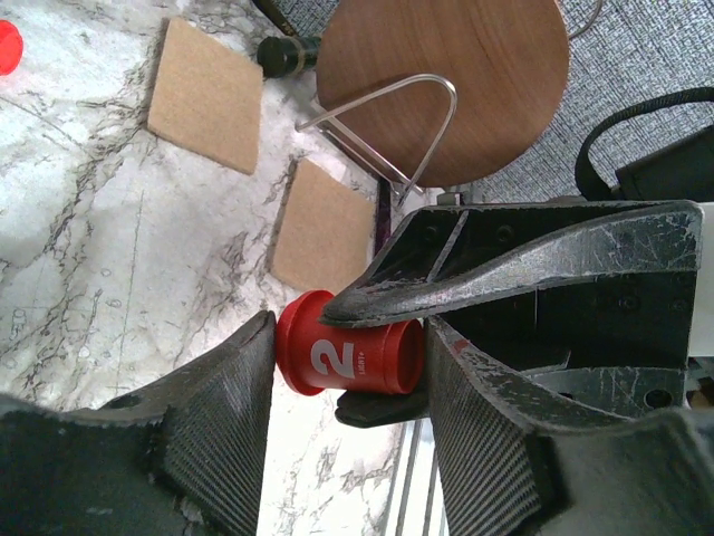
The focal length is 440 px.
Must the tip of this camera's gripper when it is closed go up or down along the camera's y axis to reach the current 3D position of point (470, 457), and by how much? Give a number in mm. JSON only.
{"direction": "down", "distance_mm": 18}

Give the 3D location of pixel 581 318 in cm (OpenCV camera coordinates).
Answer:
(8.8, 1.9, 17.0)

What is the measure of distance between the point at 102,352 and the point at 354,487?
0.690 feet

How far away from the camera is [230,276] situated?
350 millimetres

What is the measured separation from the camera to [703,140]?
205 mm

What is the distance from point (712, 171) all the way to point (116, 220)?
0.35 metres

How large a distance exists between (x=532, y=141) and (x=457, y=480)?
1.426ft

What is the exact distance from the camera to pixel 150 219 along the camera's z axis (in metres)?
0.33

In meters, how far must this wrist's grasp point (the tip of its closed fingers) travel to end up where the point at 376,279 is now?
0.02

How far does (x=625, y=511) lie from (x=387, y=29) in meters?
0.44

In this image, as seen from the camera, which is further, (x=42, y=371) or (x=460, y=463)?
(x=42, y=371)

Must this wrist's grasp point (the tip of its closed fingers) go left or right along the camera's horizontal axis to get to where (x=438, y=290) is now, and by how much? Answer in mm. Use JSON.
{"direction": "right", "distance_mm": 32}

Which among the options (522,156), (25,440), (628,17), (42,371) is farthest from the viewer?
(522,156)

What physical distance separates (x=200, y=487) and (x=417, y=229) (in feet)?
0.43

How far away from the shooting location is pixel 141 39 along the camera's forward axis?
1.284ft

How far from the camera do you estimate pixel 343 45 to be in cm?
42.7

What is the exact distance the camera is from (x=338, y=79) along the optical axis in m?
0.45

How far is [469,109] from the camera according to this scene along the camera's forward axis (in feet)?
1.46

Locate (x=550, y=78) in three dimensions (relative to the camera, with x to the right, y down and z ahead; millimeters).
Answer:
(181, -178, 404)

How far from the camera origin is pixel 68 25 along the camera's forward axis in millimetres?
349

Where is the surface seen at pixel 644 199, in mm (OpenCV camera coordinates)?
(142, -35, 214)

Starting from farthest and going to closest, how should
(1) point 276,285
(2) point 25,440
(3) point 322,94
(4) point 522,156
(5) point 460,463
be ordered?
(4) point 522,156 > (3) point 322,94 > (1) point 276,285 > (5) point 460,463 > (2) point 25,440

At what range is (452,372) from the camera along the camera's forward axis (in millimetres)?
99

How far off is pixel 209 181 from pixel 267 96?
15.2cm

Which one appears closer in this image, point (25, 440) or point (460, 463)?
point (25, 440)

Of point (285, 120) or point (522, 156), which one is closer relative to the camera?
point (285, 120)

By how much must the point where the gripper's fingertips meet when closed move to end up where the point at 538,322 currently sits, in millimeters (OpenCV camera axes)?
(81, 4, 29)
